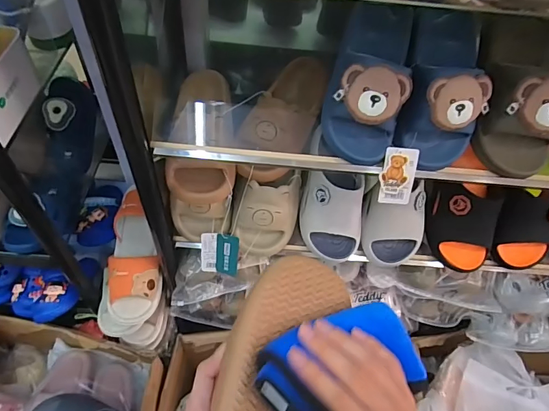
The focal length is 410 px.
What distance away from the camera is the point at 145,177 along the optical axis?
61.6 cm

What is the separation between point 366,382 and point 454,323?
2.453ft

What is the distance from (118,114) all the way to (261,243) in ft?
1.214

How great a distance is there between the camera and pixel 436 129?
0.577 metres

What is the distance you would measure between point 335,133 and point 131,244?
55.6 cm

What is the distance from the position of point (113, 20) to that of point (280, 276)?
1.038ft

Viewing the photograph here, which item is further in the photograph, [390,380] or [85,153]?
[85,153]

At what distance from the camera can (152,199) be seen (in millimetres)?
665

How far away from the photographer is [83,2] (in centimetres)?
40.4

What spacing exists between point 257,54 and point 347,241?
0.486 meters

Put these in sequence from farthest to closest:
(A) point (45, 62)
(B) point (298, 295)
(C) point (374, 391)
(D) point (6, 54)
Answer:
(A) point (45, 62)
(D) point (6, 54)
(B) point (298, 295)
(C) point (374, 391)

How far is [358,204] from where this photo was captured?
0.745 m

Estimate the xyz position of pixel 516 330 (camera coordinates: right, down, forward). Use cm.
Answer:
(56.4, 29.3, 94.7)

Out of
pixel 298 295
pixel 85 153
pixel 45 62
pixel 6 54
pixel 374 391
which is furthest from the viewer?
pixel 85 153

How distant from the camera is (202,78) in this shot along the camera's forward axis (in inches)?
30.76

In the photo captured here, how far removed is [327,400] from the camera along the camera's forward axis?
30.2 centimetres

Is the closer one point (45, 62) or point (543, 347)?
point (45, 62)

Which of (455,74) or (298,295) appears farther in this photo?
(455,74)

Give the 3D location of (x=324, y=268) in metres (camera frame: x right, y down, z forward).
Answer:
(0.049, 0.062, 0.395)

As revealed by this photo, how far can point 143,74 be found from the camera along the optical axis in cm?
60.6

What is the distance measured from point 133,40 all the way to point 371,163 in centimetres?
48.8

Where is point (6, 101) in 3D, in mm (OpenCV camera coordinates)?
(-387, -150, 584)

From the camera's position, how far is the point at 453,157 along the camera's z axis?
602 mm
